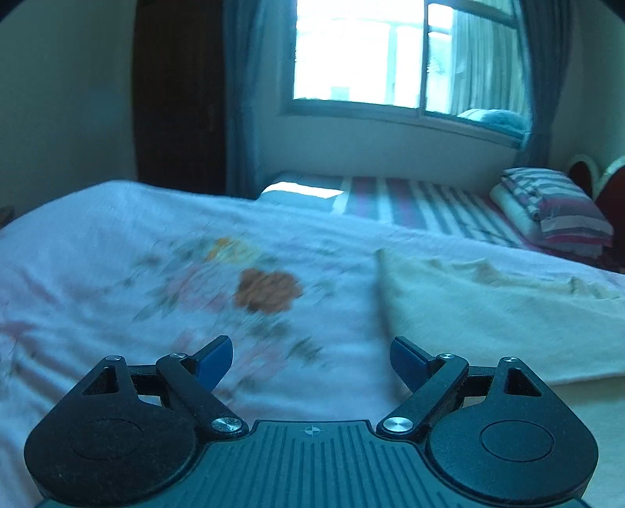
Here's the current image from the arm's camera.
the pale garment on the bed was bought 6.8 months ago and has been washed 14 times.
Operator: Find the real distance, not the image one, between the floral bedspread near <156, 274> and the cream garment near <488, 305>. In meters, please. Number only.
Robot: 0.32
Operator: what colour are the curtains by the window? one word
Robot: blue
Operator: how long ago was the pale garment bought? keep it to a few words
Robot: 6.8 months ago
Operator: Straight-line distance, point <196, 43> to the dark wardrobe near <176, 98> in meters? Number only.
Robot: 0.42
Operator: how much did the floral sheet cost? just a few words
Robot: can't tell from the photo
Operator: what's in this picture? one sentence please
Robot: a black gripper faces a bed with a floral sheet and a pale folded garment on it, with a second striped bed under a window behind.
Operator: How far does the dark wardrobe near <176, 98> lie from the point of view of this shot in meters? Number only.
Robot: 1.61
